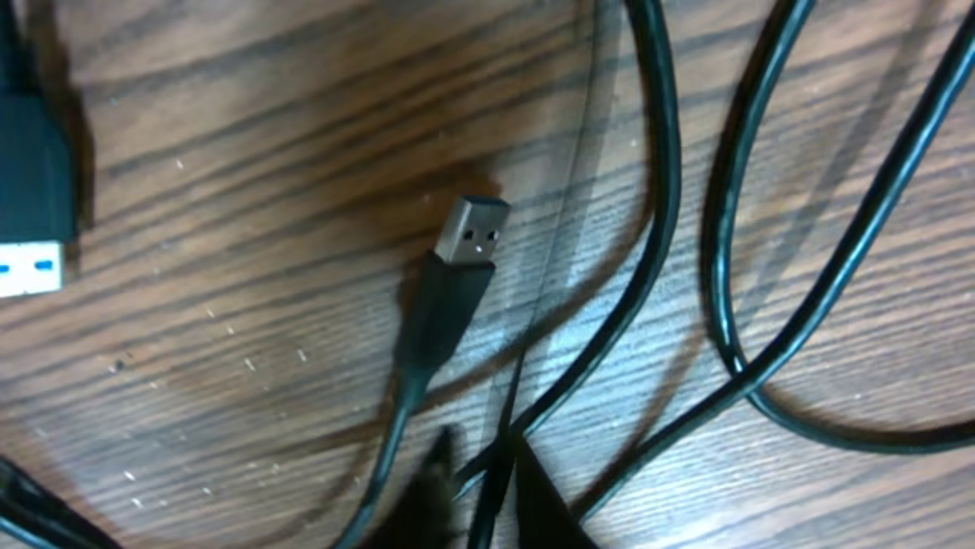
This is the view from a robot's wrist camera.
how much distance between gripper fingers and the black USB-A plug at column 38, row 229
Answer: 9.2 cm
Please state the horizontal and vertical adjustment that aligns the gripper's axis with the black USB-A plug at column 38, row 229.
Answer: left 8.2 cm and up 4.0 cm
